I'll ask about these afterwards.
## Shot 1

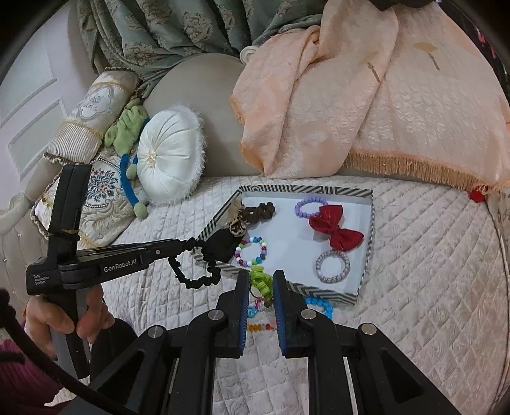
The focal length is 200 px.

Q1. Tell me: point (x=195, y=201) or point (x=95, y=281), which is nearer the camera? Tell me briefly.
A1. Point (x=95, y=281), by the look of it.

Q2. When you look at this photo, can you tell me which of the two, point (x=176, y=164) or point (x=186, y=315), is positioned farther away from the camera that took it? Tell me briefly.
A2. Point (x=176, y=164) is further away.

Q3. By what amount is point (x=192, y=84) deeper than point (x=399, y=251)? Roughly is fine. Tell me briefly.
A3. Roughly 12 in farther from the camera.

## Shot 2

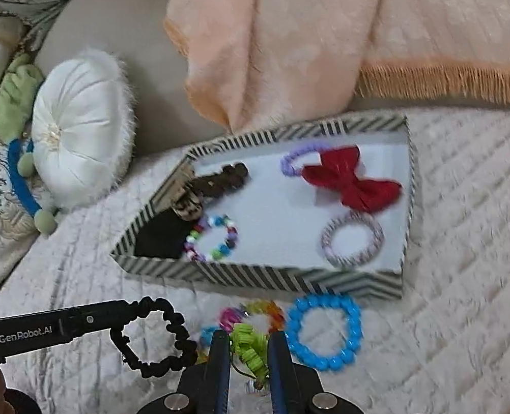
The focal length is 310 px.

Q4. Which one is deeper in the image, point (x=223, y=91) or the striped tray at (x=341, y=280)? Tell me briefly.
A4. Point (x=223, y=91).

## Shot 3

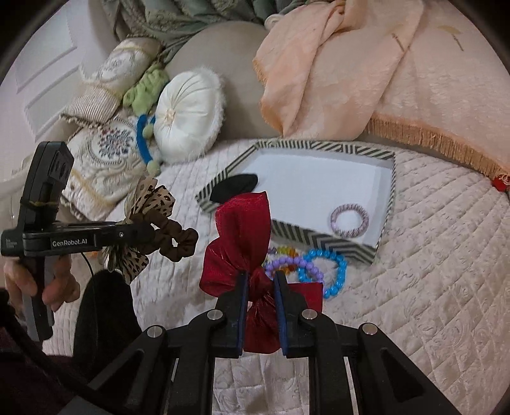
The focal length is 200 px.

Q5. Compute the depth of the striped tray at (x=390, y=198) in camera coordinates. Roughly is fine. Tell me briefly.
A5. Roughly 9 in from the viewpoint.

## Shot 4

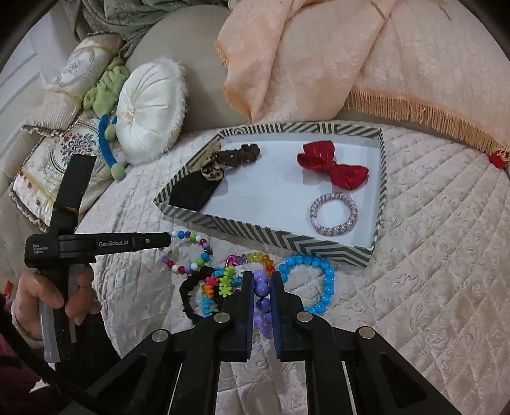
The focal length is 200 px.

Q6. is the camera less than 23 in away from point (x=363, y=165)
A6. Yes.

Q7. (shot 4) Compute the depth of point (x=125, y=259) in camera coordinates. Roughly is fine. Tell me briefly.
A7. Maybe 11 in.

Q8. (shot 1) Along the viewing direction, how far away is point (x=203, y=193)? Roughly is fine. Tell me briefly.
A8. 26 in.

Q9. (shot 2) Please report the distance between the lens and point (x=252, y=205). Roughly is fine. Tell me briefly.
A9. It's roughly 14 in from the lens.

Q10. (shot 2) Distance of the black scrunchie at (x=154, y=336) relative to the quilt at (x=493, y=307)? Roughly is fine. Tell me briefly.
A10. Around 12 in.

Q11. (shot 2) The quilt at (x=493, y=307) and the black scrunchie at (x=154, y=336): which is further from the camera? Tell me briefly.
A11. I'd go with the black scrunchie.

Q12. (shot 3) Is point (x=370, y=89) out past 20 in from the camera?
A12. No.

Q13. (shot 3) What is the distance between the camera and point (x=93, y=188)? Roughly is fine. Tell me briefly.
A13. Somewhere near 23 in.

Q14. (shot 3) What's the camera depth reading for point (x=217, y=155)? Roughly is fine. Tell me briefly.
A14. Approximately 23 in.

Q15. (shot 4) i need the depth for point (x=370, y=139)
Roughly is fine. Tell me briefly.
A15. Its depth is about 11 in.

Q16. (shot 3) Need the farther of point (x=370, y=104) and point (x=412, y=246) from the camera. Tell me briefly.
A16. Point (x=370, y=104) is further away.

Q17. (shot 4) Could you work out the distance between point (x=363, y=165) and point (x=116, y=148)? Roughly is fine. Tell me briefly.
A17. approx 33 in

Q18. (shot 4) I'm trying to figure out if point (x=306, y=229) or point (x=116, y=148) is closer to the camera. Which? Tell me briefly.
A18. Point (x=306, y=229) is in front.

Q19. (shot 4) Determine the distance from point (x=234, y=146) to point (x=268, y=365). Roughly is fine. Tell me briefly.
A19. That's roughly 16 in.

